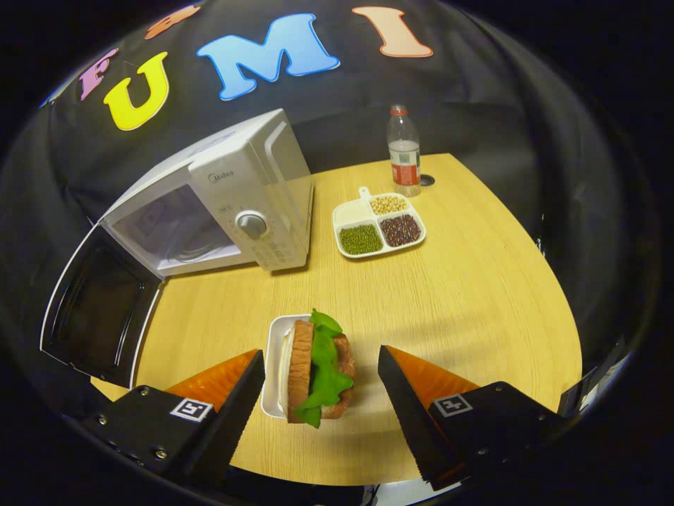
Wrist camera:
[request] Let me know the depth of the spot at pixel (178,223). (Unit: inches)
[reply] Estimated at 21.0 inches.
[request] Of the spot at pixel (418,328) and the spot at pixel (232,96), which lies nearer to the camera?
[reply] The spot at pixel (418,328) is nearer.
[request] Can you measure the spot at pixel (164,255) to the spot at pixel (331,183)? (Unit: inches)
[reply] That's roughly 19.1 inches.
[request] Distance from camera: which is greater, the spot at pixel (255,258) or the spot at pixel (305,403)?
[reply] It would be the spot at pixel (255,258).
